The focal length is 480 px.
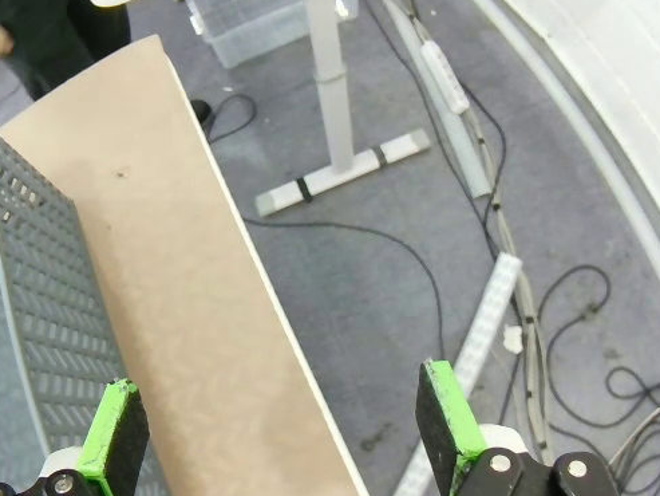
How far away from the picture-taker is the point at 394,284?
1.236m

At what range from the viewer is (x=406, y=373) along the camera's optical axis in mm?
1163

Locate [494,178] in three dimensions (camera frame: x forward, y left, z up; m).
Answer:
(1.300, -0.457, 0.193)

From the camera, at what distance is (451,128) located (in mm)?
1359

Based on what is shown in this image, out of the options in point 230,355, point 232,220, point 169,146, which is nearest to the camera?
point 230,355

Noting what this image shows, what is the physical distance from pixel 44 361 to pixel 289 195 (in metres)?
1.123

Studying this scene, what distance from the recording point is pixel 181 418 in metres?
0.301

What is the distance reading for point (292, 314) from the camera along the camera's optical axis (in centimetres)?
123.3

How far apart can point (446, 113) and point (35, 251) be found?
1293 millimetres

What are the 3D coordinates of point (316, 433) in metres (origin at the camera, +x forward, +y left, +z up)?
(0.291, 0.007, -0.116)

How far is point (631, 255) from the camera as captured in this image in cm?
118.7

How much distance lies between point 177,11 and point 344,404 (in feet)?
4.901

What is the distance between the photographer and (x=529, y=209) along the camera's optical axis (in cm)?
126.3

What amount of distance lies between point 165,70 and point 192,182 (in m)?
0.123

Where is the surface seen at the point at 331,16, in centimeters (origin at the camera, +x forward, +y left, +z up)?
(75.5, -0.8, 38.5)

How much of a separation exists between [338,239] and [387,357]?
13.09 inches

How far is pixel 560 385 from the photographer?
3.641 feet

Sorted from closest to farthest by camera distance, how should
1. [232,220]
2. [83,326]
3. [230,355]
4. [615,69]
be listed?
[83,326], [230,355], [232,220], [615,69]

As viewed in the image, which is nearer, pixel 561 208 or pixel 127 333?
pixel 127 333

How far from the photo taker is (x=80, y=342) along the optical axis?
0.265 m

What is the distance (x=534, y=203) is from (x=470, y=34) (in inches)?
24.31

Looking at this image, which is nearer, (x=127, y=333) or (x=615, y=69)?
(x=127, y=333)

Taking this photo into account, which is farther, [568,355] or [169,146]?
[568,355]
